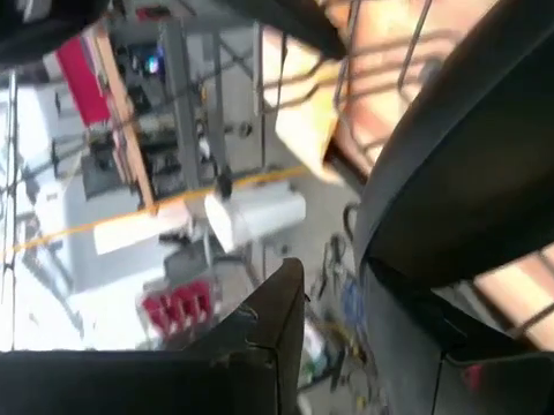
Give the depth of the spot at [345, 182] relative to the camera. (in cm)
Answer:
48.6
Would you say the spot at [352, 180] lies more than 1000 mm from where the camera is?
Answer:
no
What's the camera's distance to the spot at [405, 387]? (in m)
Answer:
0.074
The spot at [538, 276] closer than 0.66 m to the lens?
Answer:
yes
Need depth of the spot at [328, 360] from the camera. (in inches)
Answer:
105.9
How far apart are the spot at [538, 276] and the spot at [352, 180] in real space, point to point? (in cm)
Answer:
24.0
